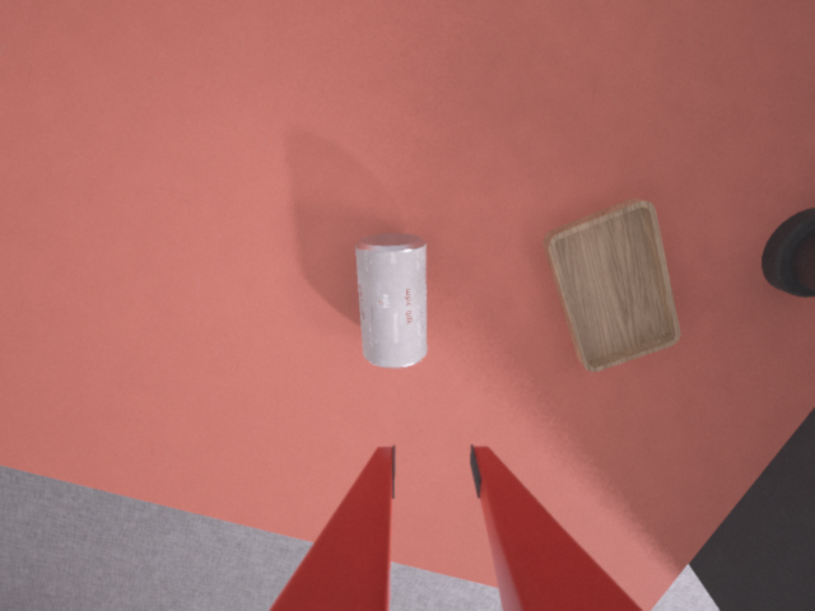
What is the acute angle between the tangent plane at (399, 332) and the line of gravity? about 79 degrees
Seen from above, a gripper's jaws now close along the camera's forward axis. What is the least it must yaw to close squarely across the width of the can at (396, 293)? about 89 degrees
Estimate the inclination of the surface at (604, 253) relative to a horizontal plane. about 0 degrees
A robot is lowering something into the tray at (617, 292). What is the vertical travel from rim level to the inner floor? about 15 mm
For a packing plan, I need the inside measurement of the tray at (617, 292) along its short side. about 93 mm
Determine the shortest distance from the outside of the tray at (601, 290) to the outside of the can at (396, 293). about 122 mm
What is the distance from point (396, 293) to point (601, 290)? about 224 mm
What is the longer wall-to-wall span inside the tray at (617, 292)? about 153 mm
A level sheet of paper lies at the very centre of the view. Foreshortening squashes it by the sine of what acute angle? about 69 degrees
